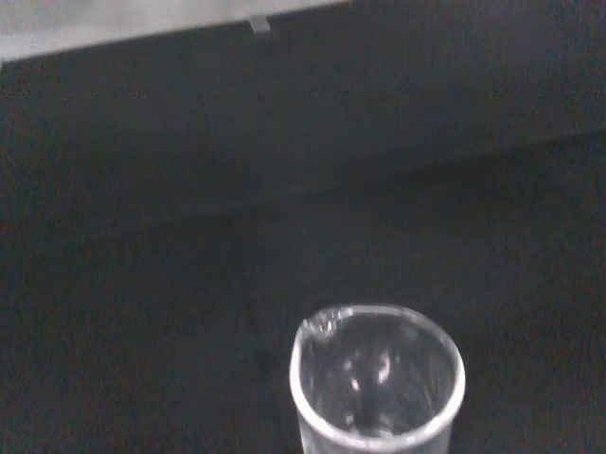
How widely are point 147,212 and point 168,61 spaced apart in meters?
0.23

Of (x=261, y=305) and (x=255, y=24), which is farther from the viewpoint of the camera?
(x=255, y=24)

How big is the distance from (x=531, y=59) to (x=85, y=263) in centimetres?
39.7

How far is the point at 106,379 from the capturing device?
27.9cm

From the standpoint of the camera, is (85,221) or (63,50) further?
(63,50)

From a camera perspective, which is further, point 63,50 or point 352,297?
point 63,50

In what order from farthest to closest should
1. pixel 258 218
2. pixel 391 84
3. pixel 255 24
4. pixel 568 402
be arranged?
pixel 255 24
pixel 391 84
pixel 258 218
pixel 568 402

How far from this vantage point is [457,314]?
29.5 centimetres

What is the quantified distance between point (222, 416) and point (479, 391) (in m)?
0.12

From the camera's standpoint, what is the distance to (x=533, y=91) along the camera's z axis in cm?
45.9

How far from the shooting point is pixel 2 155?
440 mm

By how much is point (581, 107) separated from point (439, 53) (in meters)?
0.14

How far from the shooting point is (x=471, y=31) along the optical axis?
551 millimetres

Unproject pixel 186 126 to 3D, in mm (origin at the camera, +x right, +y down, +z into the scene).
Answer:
(-94, -80, 455)

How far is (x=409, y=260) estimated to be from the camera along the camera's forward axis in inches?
12.85

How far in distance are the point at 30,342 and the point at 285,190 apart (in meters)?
0.17

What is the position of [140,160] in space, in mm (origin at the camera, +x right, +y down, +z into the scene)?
(-120, -49, 423)

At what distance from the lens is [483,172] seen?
1.261 feet

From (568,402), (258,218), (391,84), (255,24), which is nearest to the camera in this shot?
(568,402)

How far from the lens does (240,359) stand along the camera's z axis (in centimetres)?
28.2

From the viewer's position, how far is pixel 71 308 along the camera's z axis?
0.32m

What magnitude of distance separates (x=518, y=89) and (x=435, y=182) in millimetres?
143

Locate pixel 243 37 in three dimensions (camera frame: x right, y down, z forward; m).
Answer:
(-0.062, -0.190, 0.579)
